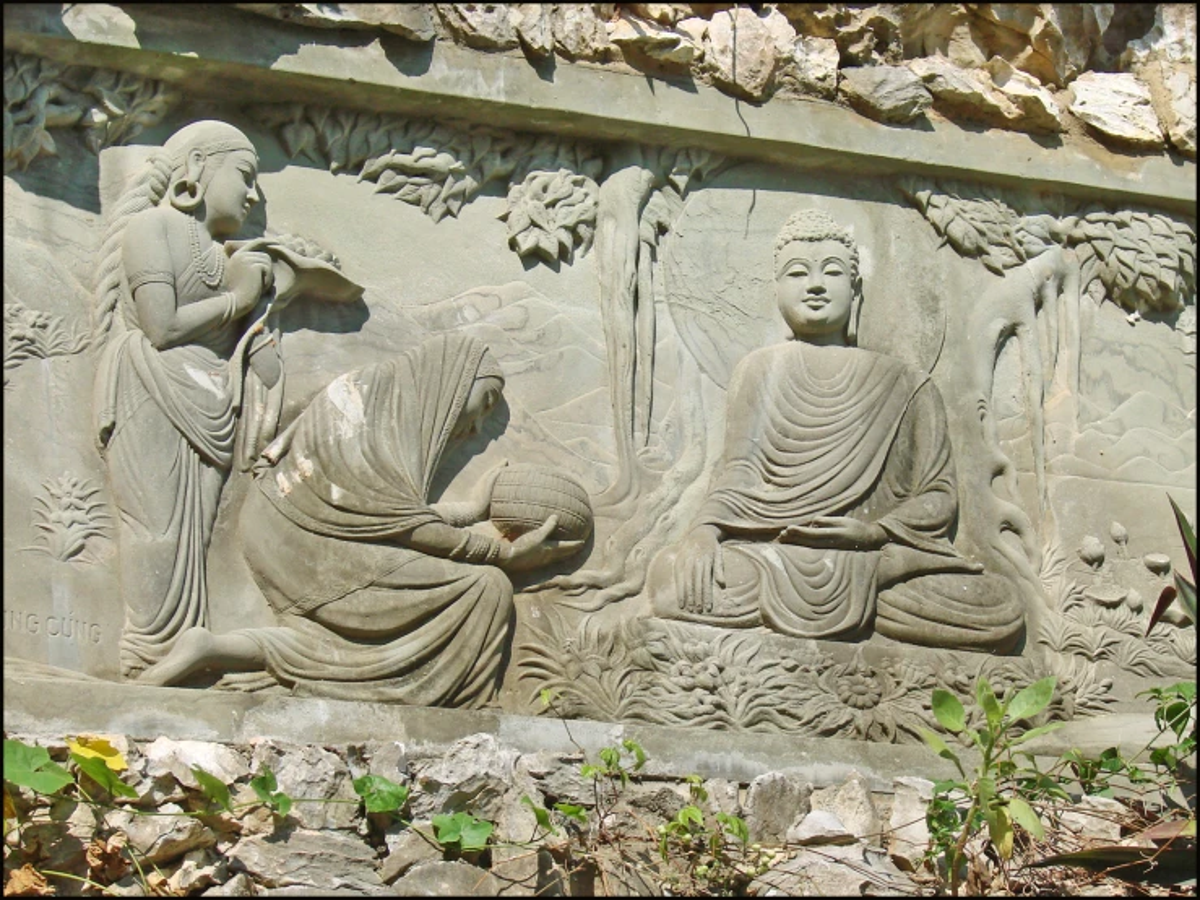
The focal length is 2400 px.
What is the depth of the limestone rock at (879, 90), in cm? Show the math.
Edge pixels: (839, 96), (931, 96)
Actual size: about 38.2 cm
Size in the image = 931 - 839 = 92 px
Depth = focal length * actual size / size in the image = 2400 * 38.2 / 92 = 996.5 cm
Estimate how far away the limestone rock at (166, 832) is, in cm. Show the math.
Edge pixels: (105, 827), (215, 838)
Actual size: about 35.8 cm
Size in the image = sqrt((215 - 105)^2 + (838 - 827)^2) = 111 px
Depth = focal length * actual size / size in the image = 2400 * 35.8 / 111 = 774.1 cm
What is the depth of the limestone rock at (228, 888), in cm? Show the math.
Edge pixels: (201, 894), (255, 893)
Actual size: about 17.4 cm
Size in the image = sqrt((255 - 201)^2 + (894 - 893)^2) = 54 px
Depth = focal length * actual size / size in the image = 2400 * 17.4 / 54 = 773.3 cm
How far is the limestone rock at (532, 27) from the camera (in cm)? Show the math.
Edge pixels: (535, 3), (535, 57)
Actual size: about 21.1 cm
Size in the image = 57 - 3 = 54 px
Depth = focal length * actual size / size in the image = 2400 * 21.1 / 54 = 937.8 cm
